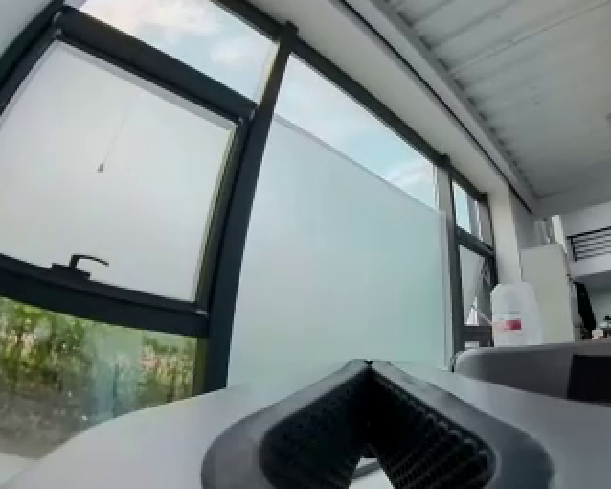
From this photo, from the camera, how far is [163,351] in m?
0.895

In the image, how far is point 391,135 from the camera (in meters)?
2.016

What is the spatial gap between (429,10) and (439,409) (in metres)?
2.159

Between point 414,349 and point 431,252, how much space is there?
2.448 ft

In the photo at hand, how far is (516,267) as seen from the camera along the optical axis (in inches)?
94.33

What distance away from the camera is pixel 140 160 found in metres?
0.930

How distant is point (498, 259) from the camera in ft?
8.463

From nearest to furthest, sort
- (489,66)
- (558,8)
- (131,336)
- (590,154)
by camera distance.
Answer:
1. (131,336)
2. (558,8)
3. (489,66)
4. (590,154)

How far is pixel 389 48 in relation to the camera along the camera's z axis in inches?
59.40

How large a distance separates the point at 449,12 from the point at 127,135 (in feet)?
6.338

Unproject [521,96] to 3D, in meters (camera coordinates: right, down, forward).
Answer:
(1.810, -1.266, 1.831)

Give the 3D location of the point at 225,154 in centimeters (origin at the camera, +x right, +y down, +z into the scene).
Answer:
(-33.0, -35.5, 113.3)

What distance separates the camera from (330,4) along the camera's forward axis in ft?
4.057

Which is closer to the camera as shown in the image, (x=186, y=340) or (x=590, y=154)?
(x=186, y=340)

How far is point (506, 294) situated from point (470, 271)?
1.061 metres

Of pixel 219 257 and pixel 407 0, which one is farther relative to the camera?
pixel 407 0

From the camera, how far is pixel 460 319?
1.935 meters

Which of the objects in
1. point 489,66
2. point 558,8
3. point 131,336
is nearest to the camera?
point 131,336

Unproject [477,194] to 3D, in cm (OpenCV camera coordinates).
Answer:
(193.9, -55.3, 285.2)

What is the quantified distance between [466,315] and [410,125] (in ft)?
5.477

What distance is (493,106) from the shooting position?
6.643ft

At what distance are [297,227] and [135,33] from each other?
1.077 meters
